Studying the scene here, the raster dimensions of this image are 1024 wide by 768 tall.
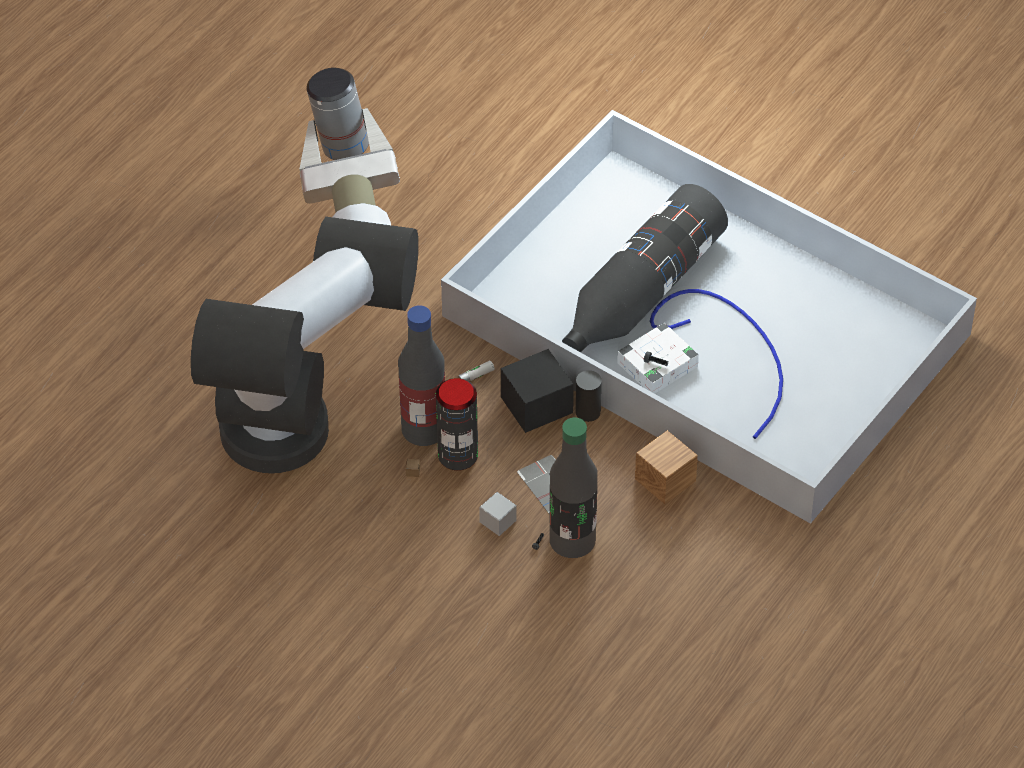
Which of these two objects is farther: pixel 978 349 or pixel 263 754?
pixel 978 349

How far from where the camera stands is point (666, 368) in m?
4.043

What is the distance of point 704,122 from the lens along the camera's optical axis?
4.378 meters

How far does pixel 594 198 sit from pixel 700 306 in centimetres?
24.8

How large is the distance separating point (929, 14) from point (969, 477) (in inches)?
34.54

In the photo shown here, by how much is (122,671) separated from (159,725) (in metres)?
0.096

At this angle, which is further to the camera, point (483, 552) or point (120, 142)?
point (120, 142)

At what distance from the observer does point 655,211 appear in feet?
13.984

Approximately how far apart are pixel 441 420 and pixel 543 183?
1.517 ft

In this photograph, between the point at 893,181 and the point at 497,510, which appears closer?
the point at 497,510

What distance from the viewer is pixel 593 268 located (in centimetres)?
419.4

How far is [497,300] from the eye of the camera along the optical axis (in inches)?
163.67

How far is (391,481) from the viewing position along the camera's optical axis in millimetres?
3961

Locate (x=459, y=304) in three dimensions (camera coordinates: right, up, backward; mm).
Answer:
(-71, 108, -4097)

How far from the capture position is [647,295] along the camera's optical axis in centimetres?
407.8

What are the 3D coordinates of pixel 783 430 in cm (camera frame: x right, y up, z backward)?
(36.0, -6.2, -400.8)

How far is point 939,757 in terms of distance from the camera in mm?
3685
